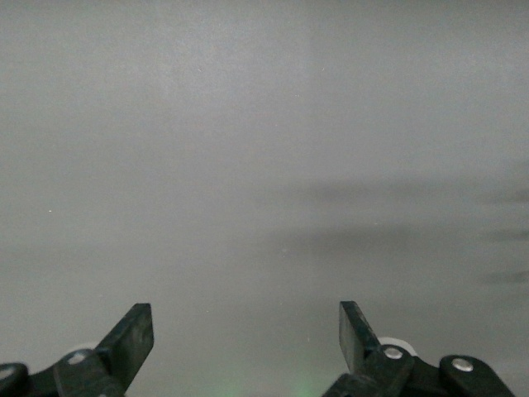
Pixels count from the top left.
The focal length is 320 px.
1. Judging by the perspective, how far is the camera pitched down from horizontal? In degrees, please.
about 75 degrees
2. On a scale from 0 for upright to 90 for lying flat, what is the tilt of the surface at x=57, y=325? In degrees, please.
about 90 degrees
